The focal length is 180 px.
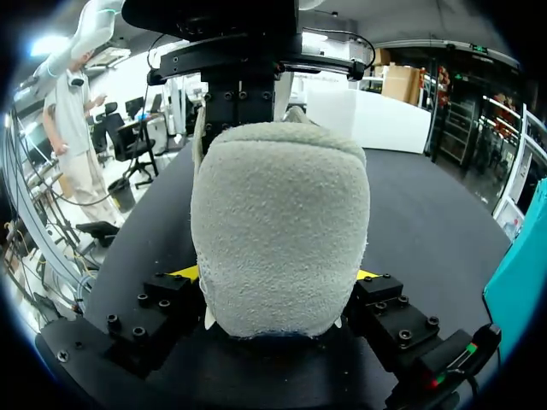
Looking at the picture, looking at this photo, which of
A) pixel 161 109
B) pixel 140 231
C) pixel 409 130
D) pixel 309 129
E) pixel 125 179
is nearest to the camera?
pixel 309 129

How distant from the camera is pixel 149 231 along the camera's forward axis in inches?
6.53

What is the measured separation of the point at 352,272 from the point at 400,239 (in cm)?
14.6

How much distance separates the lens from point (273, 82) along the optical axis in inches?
3.58

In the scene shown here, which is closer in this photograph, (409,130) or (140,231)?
(140,231)

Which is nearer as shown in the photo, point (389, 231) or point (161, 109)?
point (389, 231)

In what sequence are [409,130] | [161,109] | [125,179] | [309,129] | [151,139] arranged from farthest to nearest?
[151,139], [161,109], [125,179], [409,130], [309,129]

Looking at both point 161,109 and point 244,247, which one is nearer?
point 244,247

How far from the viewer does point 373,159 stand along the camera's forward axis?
0.342 m

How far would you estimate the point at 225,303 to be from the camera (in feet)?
0.199

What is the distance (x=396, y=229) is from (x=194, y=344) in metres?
0.222

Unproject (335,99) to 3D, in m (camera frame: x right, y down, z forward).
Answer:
(0.166, -0.273, 0.413)

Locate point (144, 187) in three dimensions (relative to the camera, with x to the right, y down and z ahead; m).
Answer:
(-1.470, -0.153, 1.680)

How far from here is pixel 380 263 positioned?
0.138 m

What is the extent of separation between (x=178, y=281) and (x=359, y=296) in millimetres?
86

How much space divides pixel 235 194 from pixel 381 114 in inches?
17.83

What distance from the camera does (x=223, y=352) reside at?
0.081m

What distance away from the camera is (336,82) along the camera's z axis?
3.405 meters

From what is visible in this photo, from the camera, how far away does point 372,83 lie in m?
3.455

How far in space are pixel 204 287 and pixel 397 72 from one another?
12.582 ft

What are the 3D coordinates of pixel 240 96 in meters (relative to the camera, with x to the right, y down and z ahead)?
(-0.020, -0.064, 0.095)

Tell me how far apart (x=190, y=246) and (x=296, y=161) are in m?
0.145

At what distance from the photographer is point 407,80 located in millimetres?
1902
